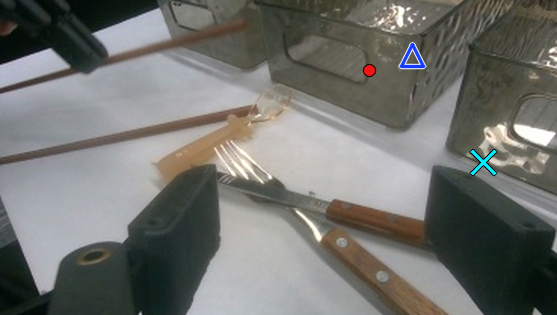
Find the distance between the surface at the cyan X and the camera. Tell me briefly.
In camera coordinates, the surface at the cyan X has a depth of 20.9 cm.
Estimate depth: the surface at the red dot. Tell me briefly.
The surface at the red dot has a depth from the camera of 23.3 cm.
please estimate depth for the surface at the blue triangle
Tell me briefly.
The depth of the surface at the blue triangle is 20.6 cm.
